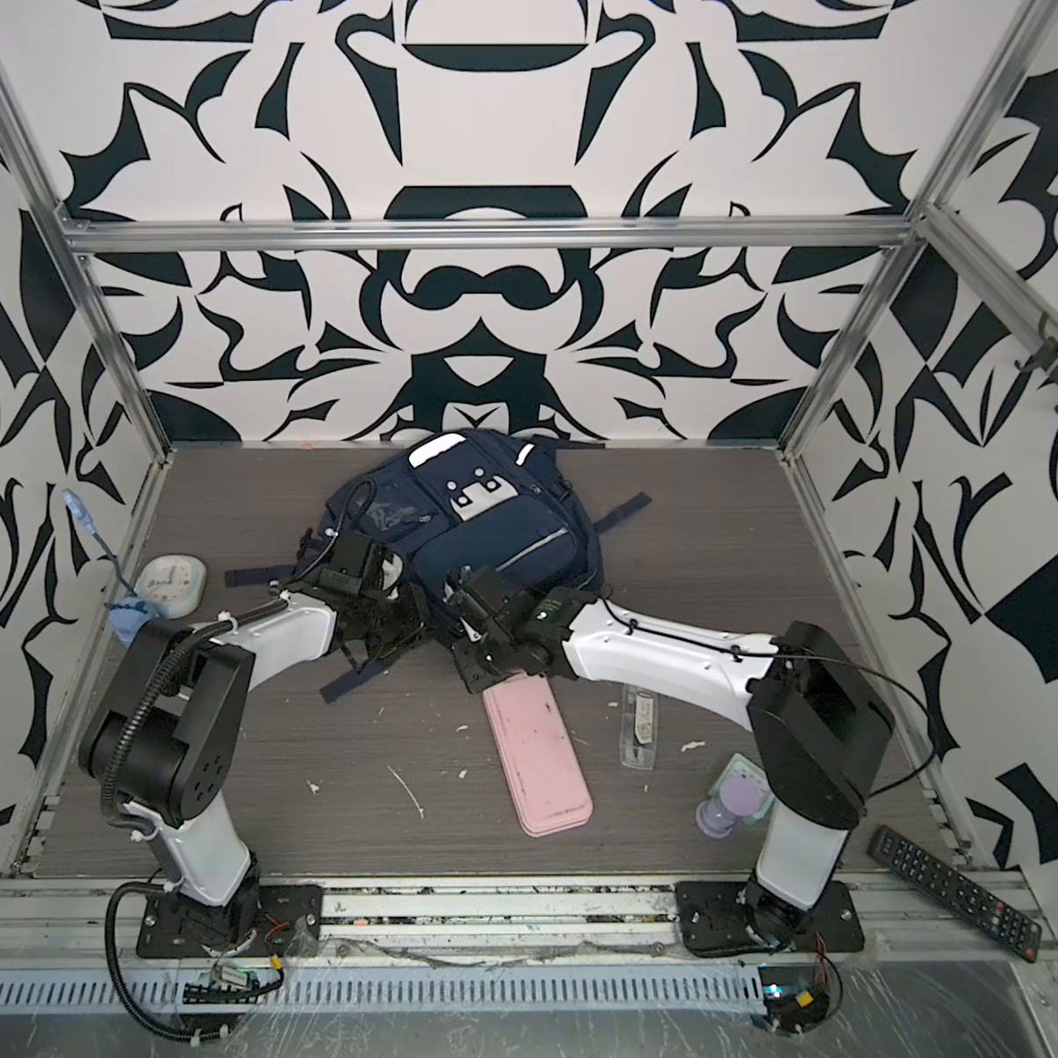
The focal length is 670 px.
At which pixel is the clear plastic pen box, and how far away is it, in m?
(639, 708), 0.906 m
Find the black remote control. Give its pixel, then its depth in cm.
(928, 873), 77.7 cm
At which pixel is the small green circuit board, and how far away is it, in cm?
(795, 999), 71.6 cm
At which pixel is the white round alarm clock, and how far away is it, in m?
(176, 584), 1.011 m
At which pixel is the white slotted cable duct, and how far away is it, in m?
(650, 985), 0.723 m
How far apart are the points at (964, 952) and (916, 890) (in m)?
0.07
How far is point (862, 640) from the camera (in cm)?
104.2
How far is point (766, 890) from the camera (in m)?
0.66
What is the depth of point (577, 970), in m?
0.73
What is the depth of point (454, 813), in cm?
83.4
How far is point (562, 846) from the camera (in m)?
0.81
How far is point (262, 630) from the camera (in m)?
0.58
